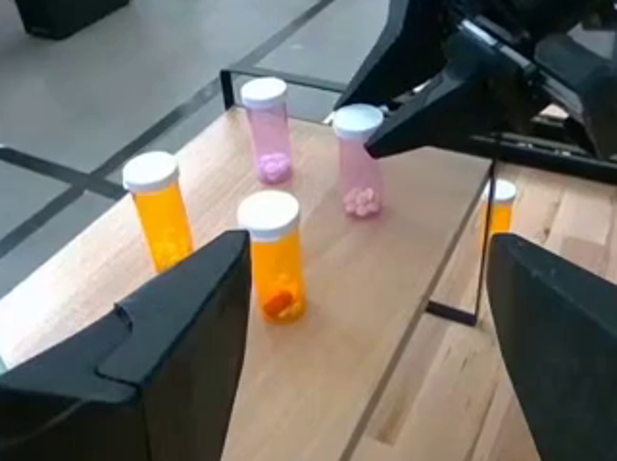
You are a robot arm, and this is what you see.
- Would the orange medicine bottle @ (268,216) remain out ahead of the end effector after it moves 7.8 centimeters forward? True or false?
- true
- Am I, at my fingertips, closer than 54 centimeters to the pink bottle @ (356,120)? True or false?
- true
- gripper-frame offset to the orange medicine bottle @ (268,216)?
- You'd move 3 centimeters to the left, 6 centimeters down and 15 centimeters forward.
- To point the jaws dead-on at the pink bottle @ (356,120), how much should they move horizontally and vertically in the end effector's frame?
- The in-plane displacement from the gripper axis to the pink bottle @ (356,120) amounts to 1 centimeter to the right and 4 centimeters down.
